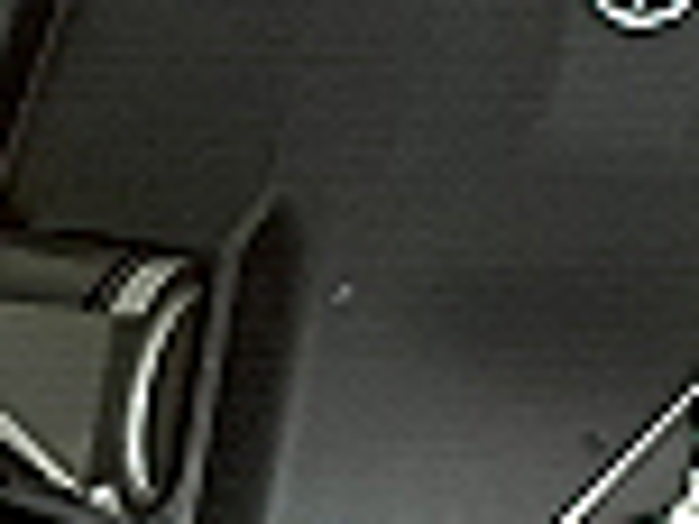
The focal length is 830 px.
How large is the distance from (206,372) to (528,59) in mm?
225

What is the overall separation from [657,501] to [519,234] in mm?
140

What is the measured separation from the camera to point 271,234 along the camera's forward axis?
1.407 ft

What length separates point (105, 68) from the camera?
0.52 metres

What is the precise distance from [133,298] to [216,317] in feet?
0.15

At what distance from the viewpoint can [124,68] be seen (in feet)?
1.70

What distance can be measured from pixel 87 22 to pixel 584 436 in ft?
1.29

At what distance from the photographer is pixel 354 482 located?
0.40 metres

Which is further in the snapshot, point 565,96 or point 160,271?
point 565,96

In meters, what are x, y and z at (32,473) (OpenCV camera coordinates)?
(-0.126, 0.084, 0.325)

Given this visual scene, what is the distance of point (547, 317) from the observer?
407mm

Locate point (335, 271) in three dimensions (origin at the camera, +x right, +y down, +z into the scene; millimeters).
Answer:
(-7, 5, 422)

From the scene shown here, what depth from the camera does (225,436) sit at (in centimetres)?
41.1

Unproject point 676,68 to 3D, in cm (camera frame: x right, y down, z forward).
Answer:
(15.8, -9.4, 41.4)

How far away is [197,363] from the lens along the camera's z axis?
0.39m

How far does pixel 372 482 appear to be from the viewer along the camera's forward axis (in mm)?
401

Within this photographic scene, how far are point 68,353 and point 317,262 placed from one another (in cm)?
14.1

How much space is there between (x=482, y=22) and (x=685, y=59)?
3.91 inches

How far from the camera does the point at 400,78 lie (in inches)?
17.22

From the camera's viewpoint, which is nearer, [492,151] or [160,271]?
[160,271]
